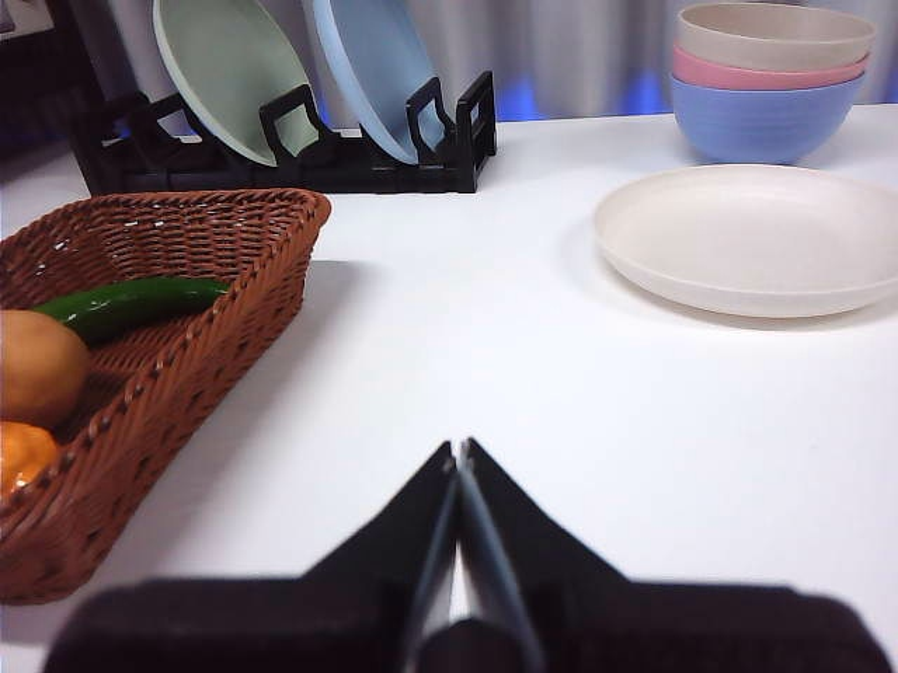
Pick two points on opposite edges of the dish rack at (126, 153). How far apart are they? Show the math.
Actual size ≈ 42.5 cm
Edges: (76, 156), (494, 131)
Size in pixels = sqrt((494 - 76)^2 + (156 - 131)^2) = 419 px
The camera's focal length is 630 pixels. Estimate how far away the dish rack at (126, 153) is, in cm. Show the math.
Depth = focal length * actual size / size in pixels = 630 * 42.5 / 419 = 63.9 cm
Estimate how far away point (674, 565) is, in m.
0.232
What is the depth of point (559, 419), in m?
0.306
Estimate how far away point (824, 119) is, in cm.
50.3
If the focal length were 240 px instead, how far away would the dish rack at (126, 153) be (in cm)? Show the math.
Depth = focal length * actual size / size in pixels = 240 * 42.5 / 419 = 24.3 cm
